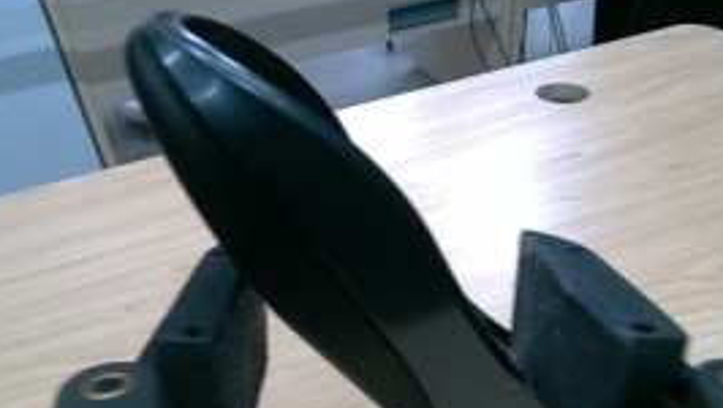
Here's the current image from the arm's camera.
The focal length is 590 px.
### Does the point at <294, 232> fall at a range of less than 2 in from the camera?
Nope

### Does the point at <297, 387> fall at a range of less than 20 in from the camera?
Yep

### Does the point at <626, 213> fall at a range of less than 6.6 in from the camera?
Nope

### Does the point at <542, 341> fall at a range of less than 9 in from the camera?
Yep

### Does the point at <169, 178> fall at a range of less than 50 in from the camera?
Yep

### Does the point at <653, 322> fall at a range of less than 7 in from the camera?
Yep

